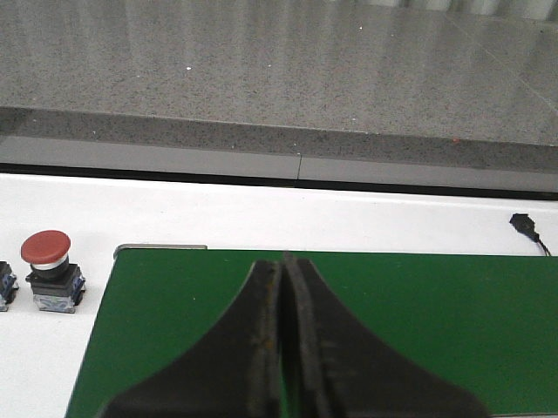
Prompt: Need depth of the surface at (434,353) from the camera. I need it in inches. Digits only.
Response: 12.6

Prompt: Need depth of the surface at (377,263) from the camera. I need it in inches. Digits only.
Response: 15.3

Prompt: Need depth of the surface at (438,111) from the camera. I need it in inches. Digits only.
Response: 23.4

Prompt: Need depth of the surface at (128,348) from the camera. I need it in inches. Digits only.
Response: 12.0

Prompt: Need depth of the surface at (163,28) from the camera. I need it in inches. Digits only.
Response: 30.7

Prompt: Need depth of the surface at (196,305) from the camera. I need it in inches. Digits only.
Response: 13.3

